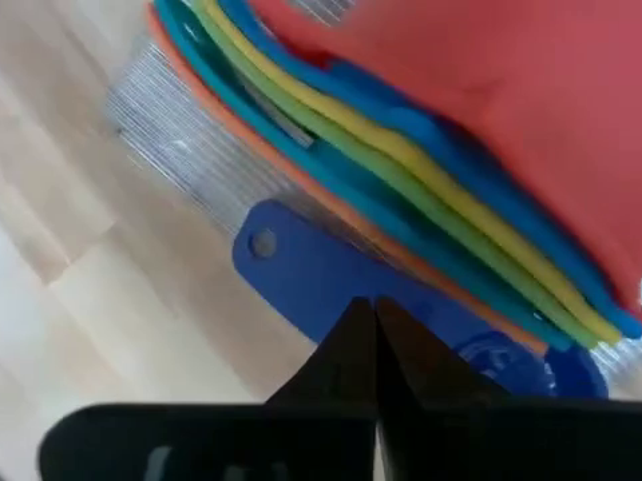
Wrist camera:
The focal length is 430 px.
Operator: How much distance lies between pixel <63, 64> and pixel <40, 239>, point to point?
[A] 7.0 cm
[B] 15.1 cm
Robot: [A]
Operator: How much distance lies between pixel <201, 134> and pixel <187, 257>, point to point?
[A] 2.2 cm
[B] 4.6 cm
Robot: [B]
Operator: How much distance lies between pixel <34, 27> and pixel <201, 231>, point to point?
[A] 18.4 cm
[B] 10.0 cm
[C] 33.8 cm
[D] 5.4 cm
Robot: [B]
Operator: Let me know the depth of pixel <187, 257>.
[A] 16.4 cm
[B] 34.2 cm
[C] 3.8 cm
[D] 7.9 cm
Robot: [A]
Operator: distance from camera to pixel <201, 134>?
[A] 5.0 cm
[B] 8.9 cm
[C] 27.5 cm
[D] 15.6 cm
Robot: [D]
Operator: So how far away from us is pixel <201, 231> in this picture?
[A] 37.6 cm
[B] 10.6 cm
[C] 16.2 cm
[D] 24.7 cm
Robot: [C]
